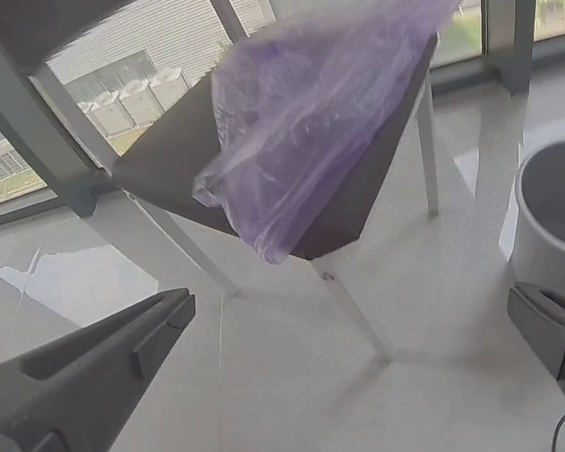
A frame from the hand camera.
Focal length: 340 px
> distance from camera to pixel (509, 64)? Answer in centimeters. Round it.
The camera is 72 cm from pixel (509, 64).
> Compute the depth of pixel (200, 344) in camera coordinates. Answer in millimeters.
I'd say 757 mm.
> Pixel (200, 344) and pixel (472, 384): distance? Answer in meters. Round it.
It's about 0.53 m.
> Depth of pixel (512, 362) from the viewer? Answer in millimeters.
506 mm or so.
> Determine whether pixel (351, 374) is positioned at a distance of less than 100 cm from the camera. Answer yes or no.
Yes
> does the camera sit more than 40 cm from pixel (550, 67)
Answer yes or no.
Yes
